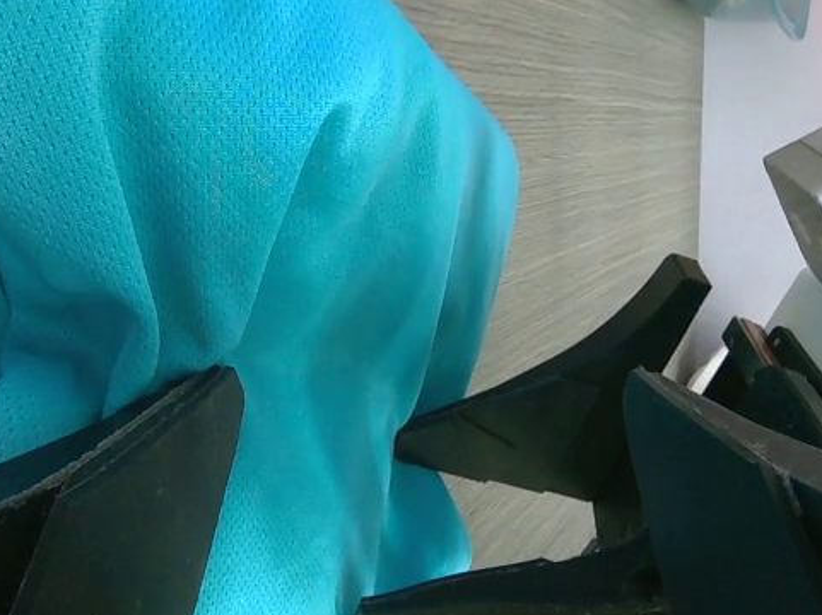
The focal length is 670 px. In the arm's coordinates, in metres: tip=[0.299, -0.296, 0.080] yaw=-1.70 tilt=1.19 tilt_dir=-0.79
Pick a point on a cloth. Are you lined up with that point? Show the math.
Cloth: at (188, 154)
Where the gripper would land if lowered vertically: (282, 367)
Error right in the image ≈ -0.048 m
Error up in the image ≈ 0.046 m
Image right, in the arm's axes = (cos(yaw), sin(yaw)) = (cos(-1.70), sin(-1.70)) = (-0.129, -0.992)
Image up, in the arm's axes = (-sin(yaw), cos(yaw)) = (0.992, -0.129)
Move = error right × image right + error up × image up = -0.048 × (-0.129, -0.992) + 0.046 × (0.992, -0.129) = (0.052, 0.042) m
Goal = tip + move = (0.299, -0.296) + (0.052, 0.042) = (0.351, -0.254) m
Distance to move = √(0.052² + 0.042²) = 0.067 m
Lined up (within 0.02 m)? 0.067 ≥ 0.02, so no
